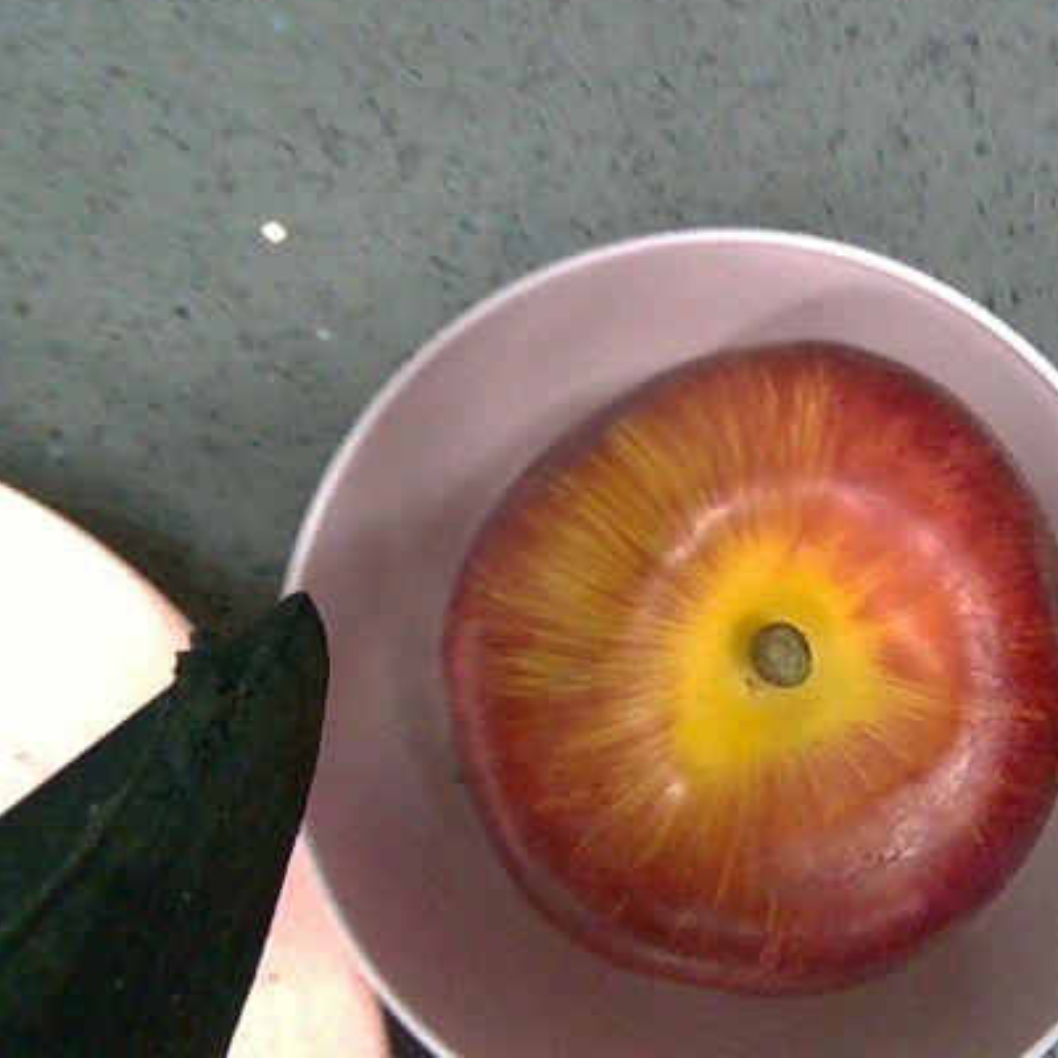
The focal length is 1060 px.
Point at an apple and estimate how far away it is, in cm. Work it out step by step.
Position in the image: (763, 674)
Endpoints: (497, 851), (1036, 499)
Apparent span = sqrt((1036 - 497)**2 + (851 - 499)**2) = 644 px
Physical span ~ 7.0 cm
Depth = focal length * physical span / apparent span = 1060 * 7.0 / 644 = 11.5 cm
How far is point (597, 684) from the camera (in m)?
0.11
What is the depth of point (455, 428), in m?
0.15
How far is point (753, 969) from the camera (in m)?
0.11
